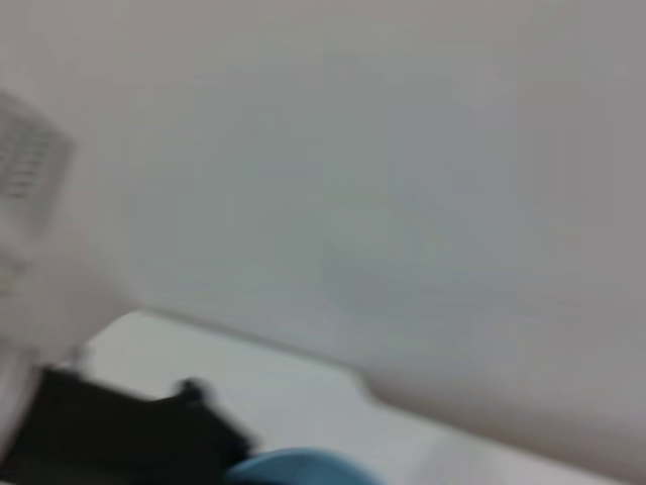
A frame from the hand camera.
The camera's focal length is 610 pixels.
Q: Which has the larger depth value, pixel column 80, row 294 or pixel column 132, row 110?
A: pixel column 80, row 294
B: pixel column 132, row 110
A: A: pixel column 80, row 294
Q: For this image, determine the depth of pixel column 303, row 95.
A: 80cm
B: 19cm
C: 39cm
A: C: 39cm
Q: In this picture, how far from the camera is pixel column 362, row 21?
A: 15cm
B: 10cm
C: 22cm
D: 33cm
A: D: 33cm
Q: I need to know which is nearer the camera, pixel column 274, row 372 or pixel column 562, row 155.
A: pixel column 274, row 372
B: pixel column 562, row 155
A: B: pixel column 562, row 155
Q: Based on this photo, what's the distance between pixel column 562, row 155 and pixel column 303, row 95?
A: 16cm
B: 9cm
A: A: 16cm
